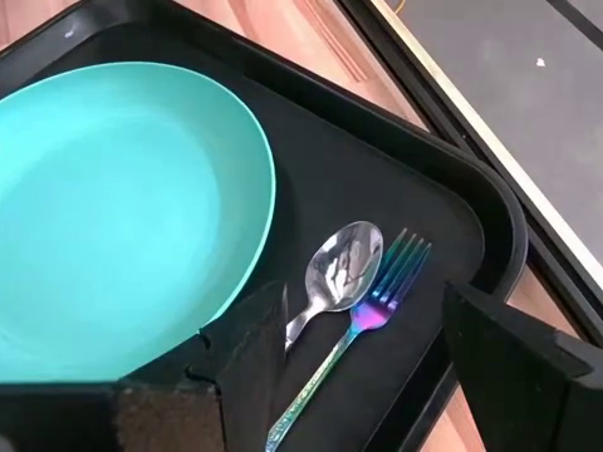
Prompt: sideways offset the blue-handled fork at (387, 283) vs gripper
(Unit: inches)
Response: Right 1.1in.

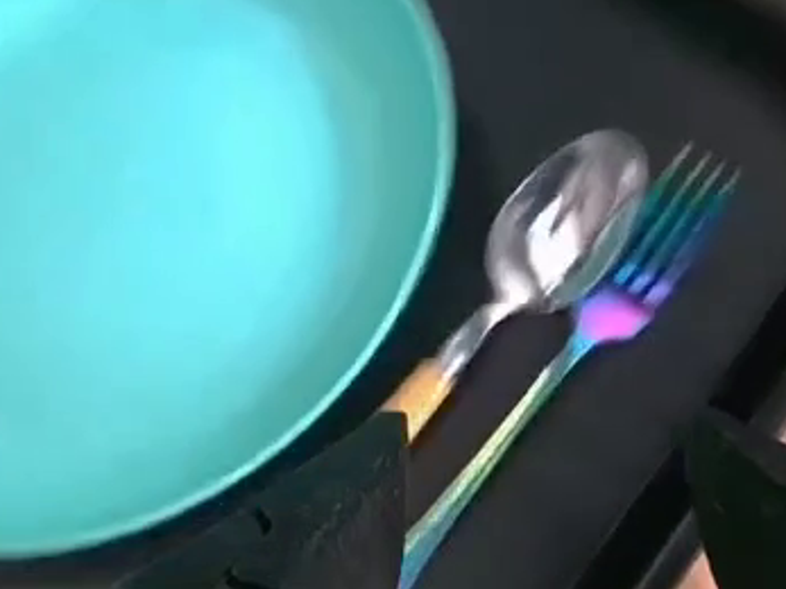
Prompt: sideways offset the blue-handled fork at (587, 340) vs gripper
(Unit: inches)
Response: Right 0.9in.

